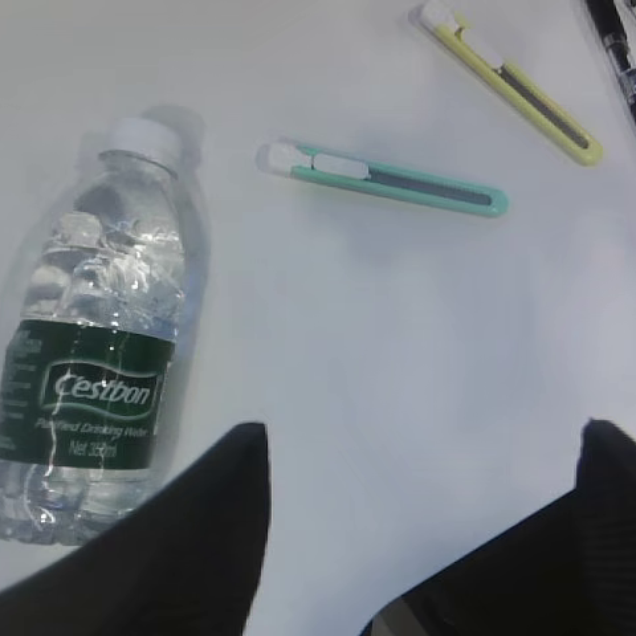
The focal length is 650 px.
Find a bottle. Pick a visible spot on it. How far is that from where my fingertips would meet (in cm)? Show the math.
Where the fingertips would meet: at (425, 467), depth ≈ 12.0 cm
Bottle: at (89, 351), depth ≈ 25.5 cm
Forward = object depth - fingertip depth = 25.5 - 12.0 = 13.5 cm
Right of the fingertips ≈ -12.8 cm
Down from the fingertips ≈ -1.0 cm
Distance = sqrt(forward^2 + right^2 + down^2) = sqrt(13.5^2 + (-12.8)^2 + (-1.0)^2) = 18.6 cm
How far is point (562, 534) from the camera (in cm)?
33.6
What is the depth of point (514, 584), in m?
0.330
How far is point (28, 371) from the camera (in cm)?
25.1
